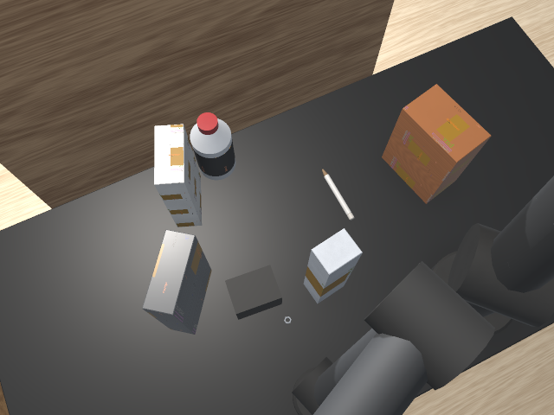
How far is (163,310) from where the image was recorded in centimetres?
59.7

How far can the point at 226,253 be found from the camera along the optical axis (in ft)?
2.640

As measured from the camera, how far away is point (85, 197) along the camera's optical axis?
0.839 metres

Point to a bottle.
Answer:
(213, 147)

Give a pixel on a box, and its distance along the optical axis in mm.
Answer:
[178, 283], 609 mm

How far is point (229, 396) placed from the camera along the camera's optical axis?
2.390ft

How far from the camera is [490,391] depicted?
1.330m

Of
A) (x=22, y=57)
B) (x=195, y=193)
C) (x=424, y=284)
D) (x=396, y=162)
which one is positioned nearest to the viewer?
(x=424, y=284)

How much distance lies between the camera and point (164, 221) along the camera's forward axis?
2.703ft

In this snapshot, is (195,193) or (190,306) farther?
(195,193)

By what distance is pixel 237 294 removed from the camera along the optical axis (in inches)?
28.75

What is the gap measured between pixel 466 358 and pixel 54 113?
3.524 feet

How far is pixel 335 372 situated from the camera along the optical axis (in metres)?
0.500

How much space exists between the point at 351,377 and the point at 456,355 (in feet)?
0.227

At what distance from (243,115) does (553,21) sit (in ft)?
3.747

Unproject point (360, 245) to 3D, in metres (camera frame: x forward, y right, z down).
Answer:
(0.810, 0.132, 0.060)

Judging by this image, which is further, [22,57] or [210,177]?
[22,57]

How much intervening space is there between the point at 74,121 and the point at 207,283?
644 millimetres

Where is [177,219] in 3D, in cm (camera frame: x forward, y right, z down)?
(78.5, -15.3, 1.8)
